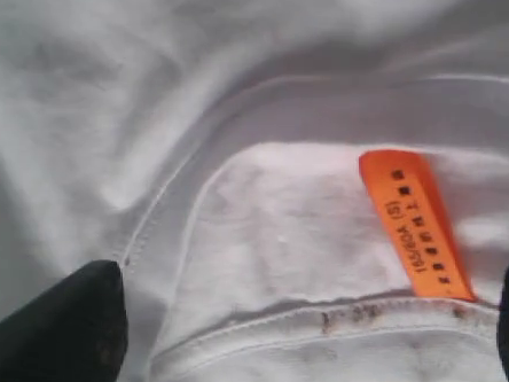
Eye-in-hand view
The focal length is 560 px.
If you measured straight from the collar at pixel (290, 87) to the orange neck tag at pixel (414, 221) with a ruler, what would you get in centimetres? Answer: 4.7cm
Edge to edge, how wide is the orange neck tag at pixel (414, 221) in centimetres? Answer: 1.6cm
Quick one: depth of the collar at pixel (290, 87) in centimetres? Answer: 14.5cm
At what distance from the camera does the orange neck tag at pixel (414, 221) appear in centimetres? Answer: 14.7cm
